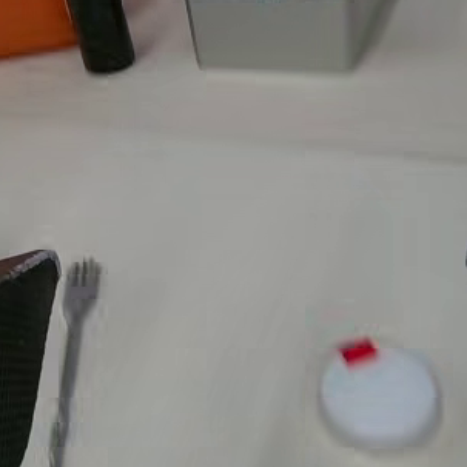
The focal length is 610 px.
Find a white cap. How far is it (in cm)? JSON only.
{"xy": [379, 390], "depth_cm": 19.9}
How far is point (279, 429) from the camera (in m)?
0.203
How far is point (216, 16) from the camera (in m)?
0.383
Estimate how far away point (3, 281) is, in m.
0.078
